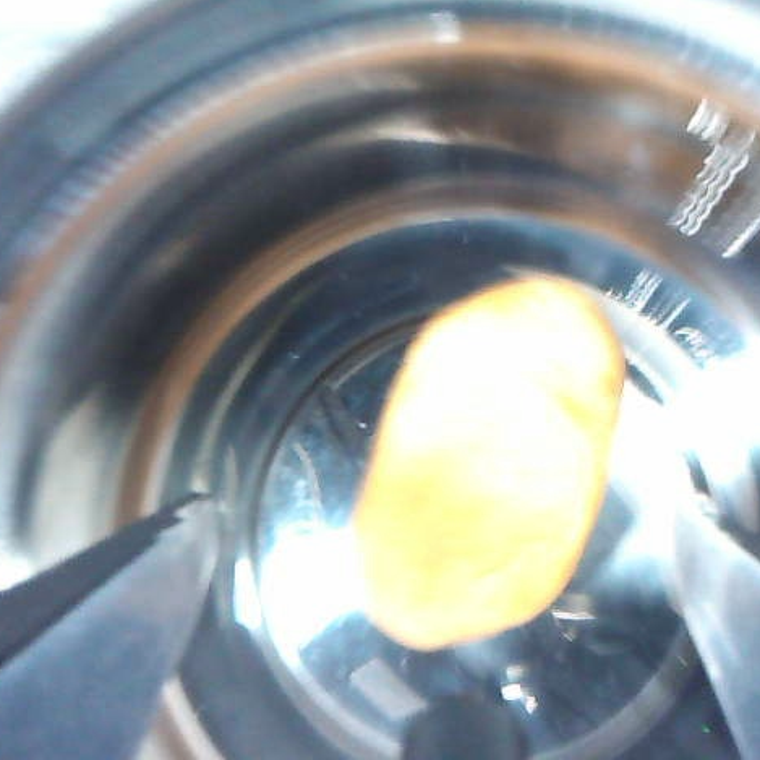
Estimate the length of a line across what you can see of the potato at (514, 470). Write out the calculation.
Real size ≈ 5.0 cm
Edges: (376, 432), (603, 495)
Size in the image = sqrt((603 - 376)^2 + (495 - 432)^2) = 236 px
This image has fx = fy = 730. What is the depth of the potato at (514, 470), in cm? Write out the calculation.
Depth = focal length * real size / size in the image = 730 * 5.0 / 236 = 15.5 cm
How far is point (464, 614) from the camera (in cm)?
14.9
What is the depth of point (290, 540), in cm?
20.5
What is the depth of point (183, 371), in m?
0.183
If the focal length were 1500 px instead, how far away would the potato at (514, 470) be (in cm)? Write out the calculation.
Depth = focal length * real size / size in the image = 1500 * 5.0 / 236 = 31.8 cm
